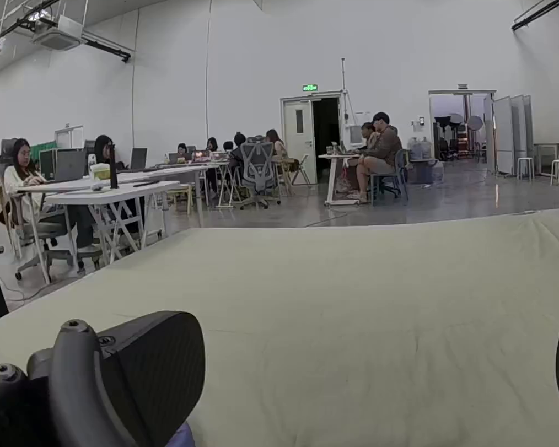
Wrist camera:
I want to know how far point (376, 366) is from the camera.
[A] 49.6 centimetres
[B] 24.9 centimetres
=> [A]
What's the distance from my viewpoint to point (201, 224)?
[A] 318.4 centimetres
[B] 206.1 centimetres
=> [A]
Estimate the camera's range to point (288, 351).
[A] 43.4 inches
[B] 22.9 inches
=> [B]
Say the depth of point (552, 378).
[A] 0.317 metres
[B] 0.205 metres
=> [A]
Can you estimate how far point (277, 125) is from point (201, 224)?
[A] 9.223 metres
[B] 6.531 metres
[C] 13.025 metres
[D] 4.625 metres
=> [D]
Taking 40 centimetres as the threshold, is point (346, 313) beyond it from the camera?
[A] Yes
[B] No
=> [A]
